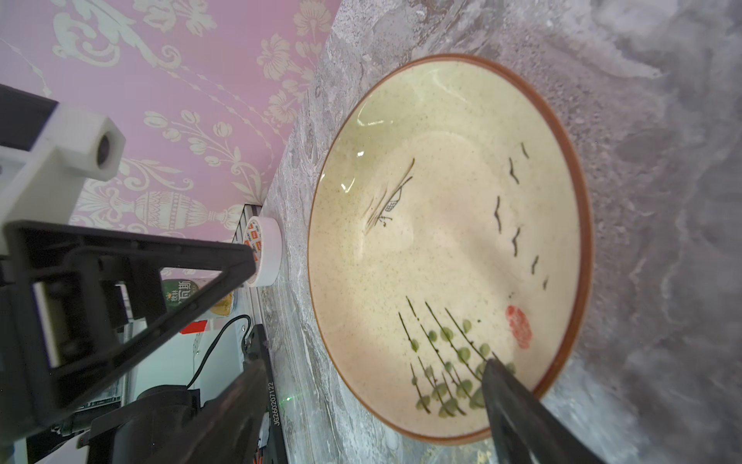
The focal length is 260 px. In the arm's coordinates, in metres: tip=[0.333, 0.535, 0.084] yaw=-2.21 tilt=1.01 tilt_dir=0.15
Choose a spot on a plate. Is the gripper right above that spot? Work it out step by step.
Plate: at (452, 229)
Going straight down, the gripper lands at: (456, 349)
Offset right in the picture ≈ 0.001 m
Offset up in the picture ≈ 0.057 m
Picture right, in the arm's axes = (cos(yaw), sin(yaw)) = (cos(-2.21), sin(-2.21)) = (-0.597, -0.803)
Picture up, in the arm's axes = (-sin(yaw), cos(yaw)) = (0.803, -0.597)
Move = offset right × picture right + offset up × picture up = 0.001 × (-0.597, -0.803) + 0.057 × (0.803, -0.597) = (0.045, -0.035) m
New position = tip + move = (0.333, 0.535) + (0.045, -0.035) = (0.378, 0.500) m
Length of the move = √(0.045² + (-0.035)²) = 0.057 m
Lined up (within 0.02 m)? 0.057 ≥ 0.02, so no
